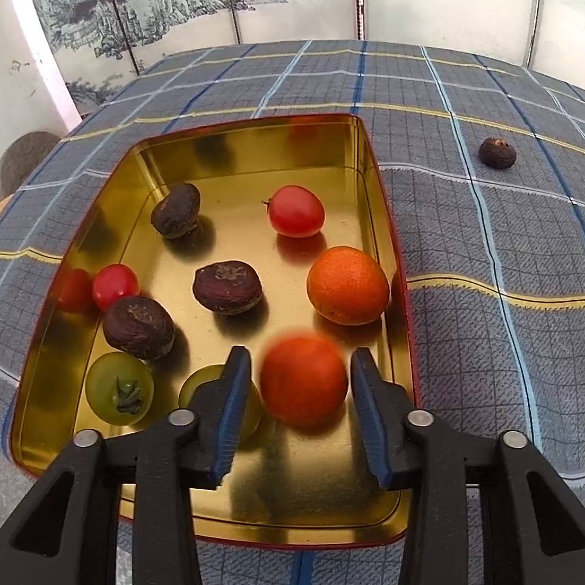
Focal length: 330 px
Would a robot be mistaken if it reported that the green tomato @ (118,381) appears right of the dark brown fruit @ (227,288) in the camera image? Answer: yes
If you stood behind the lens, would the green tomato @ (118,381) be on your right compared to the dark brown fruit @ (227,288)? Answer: no
